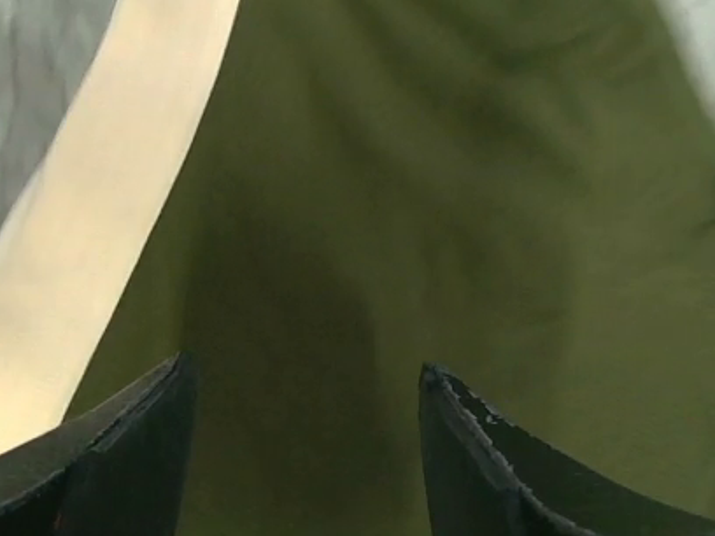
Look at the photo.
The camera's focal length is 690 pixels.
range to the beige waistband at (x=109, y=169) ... 0.20 m.
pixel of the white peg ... Not in frame.
